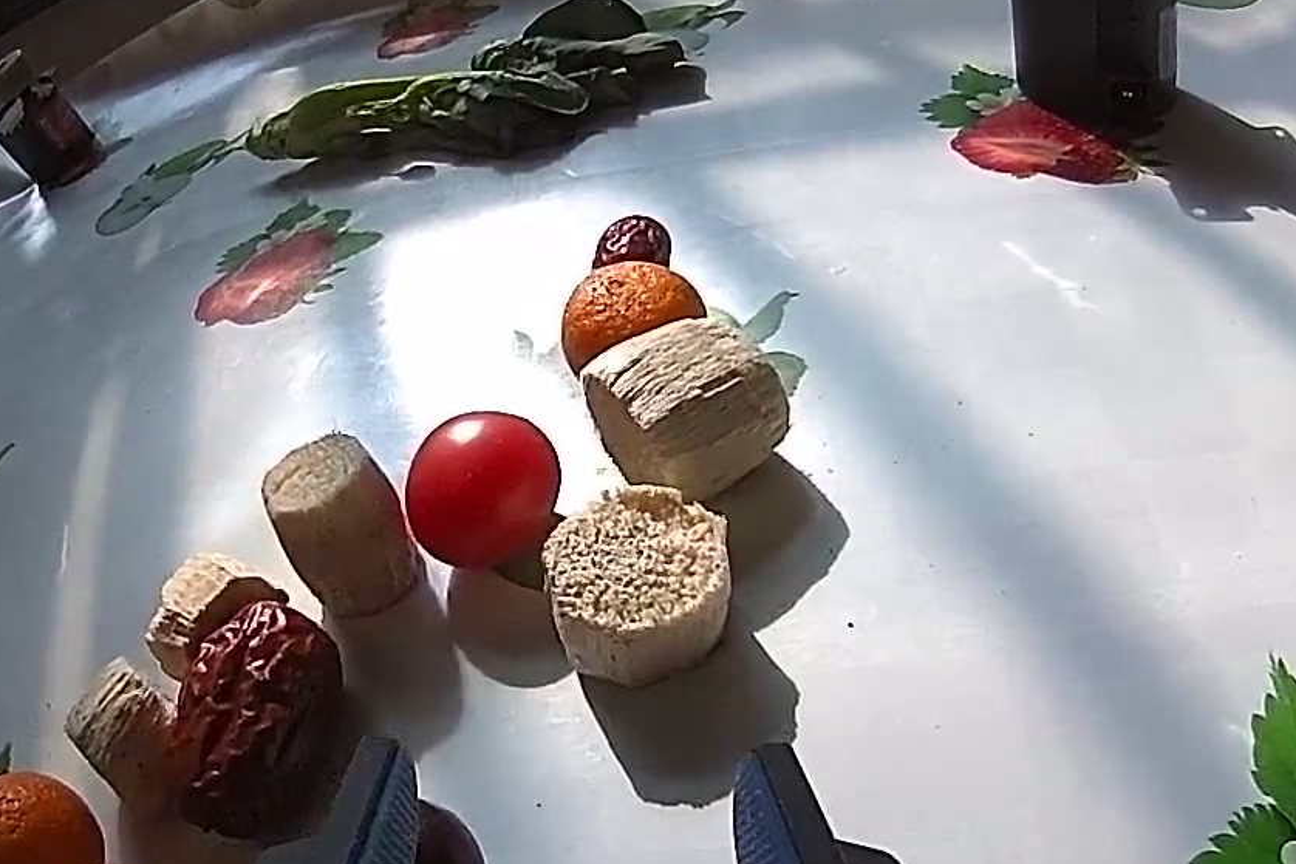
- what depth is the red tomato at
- About 7 in.
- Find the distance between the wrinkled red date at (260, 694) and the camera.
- About 6 in.
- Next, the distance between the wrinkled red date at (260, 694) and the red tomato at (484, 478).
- About 2 in.
